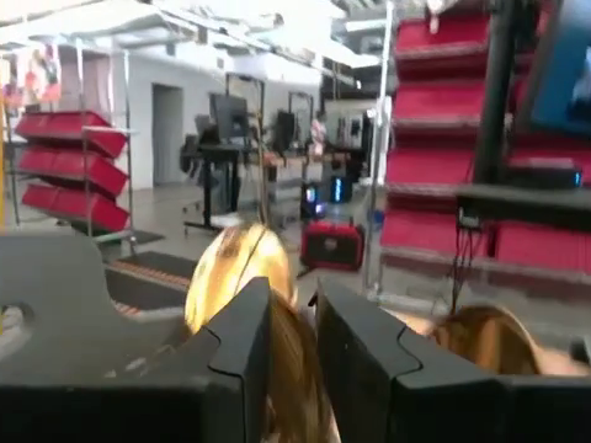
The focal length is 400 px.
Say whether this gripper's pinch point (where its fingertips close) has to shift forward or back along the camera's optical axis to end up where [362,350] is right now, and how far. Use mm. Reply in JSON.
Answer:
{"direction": "back", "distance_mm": 38}

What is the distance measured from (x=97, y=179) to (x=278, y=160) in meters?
1.925

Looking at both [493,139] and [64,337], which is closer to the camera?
[64,337]

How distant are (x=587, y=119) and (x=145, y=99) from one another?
187.99 inches

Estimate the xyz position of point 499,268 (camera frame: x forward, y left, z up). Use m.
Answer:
(2.159, -1.054, -0.248)

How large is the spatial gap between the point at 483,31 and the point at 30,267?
2.282 metres

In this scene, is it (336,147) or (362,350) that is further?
(336,147)

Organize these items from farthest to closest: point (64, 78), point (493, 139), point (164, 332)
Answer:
point (64, 78) → point (493, 139) → point (164, 332)

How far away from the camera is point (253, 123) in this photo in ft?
13.330

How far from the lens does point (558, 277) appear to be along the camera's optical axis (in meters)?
2.045

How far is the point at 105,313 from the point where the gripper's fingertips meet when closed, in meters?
0.058

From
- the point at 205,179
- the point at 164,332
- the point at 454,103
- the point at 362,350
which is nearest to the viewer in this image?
the point at 362,350

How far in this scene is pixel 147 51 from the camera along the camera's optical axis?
473.6 cm

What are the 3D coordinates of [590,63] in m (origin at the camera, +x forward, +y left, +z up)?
(0.851, -0.590, 0.318)

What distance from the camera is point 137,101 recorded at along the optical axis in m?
4.718

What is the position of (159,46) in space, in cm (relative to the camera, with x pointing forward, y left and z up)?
(479.9, 168.9, 217.1)

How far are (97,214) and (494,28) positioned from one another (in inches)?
116.72

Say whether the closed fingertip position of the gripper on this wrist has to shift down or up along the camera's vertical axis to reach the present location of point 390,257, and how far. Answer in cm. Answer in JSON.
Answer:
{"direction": "down", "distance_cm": 19.2}

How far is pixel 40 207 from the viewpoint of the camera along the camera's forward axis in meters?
3.175

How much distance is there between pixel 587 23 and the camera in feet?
2.619

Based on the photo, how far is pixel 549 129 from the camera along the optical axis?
83.0cm

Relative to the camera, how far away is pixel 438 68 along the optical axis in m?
2.109

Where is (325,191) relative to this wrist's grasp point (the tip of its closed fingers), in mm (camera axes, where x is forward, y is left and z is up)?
(4683, -343, 377)

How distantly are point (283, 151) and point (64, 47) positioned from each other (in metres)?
2.389

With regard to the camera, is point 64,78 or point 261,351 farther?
point 64,78

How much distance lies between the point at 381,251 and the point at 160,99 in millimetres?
3764

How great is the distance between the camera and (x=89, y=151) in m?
2.939
